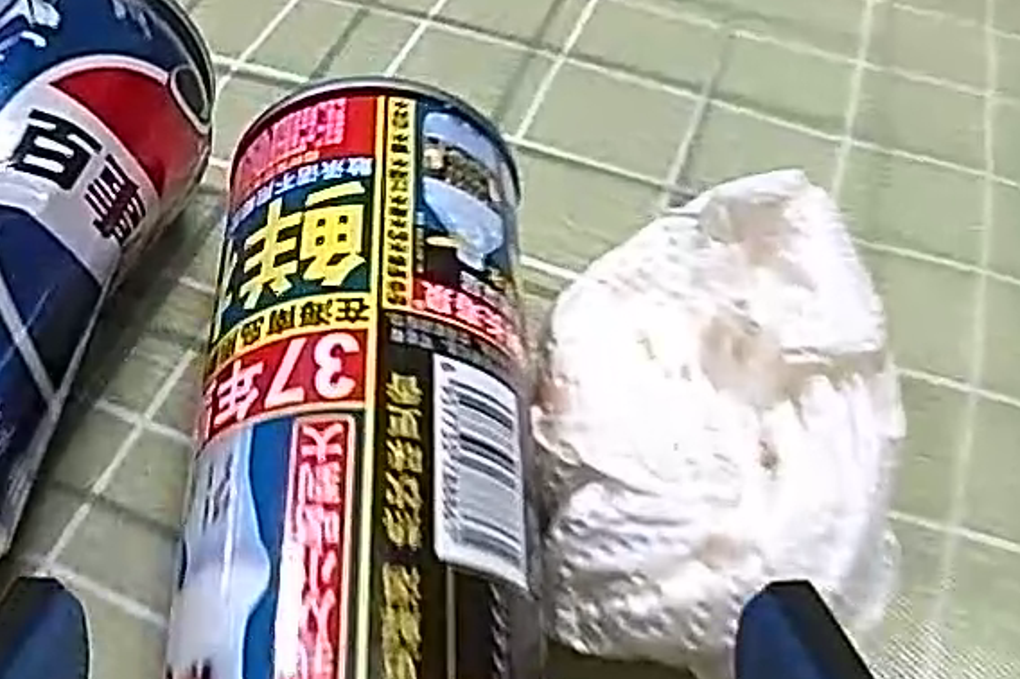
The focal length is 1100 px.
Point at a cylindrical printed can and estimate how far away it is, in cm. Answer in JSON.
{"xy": [367, 505], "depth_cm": 13.2}
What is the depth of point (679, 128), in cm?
24.9
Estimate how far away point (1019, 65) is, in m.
0.267
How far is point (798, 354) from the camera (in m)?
0.164
